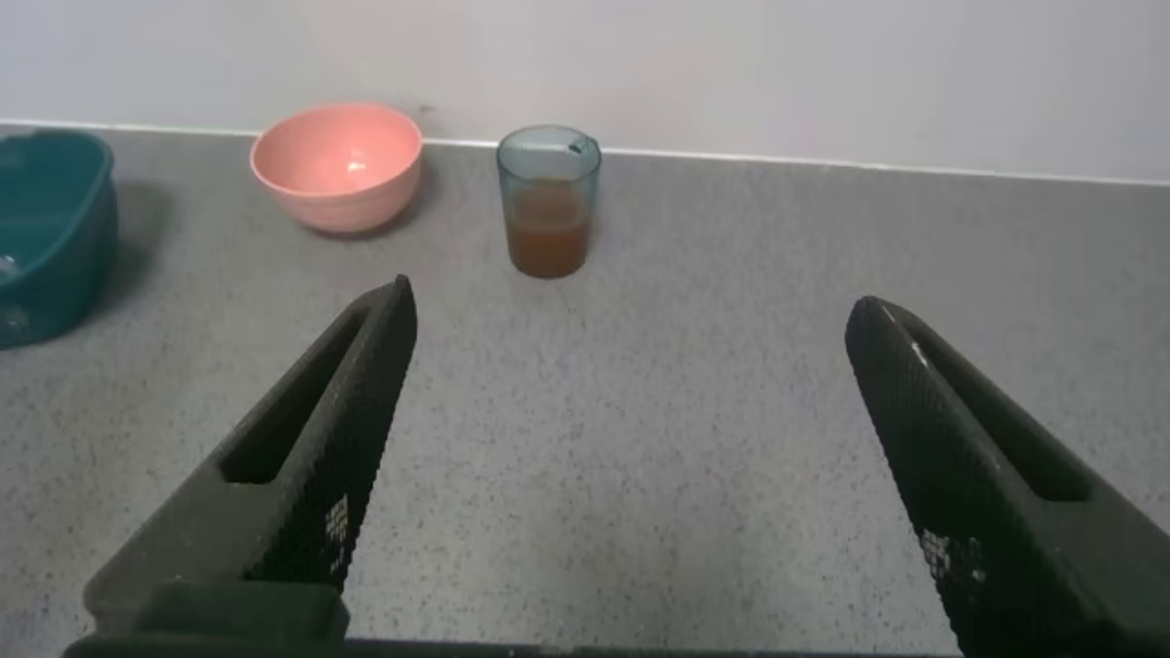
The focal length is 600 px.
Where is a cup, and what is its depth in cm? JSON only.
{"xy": [547, 201], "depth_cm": 46.1}
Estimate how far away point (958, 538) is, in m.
0.086
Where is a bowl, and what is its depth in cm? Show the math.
Location: (339, 165)
Edges: (253, 168), (419, 168)
Apparent size = 419 - 253 = 166 px
True size: about 14.6 cm
Depth = focal length * true size / apparent size = 600 * 14.6 / 166 = 52.8 cm
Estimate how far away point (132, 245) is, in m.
0.534
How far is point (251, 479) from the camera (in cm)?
8.0
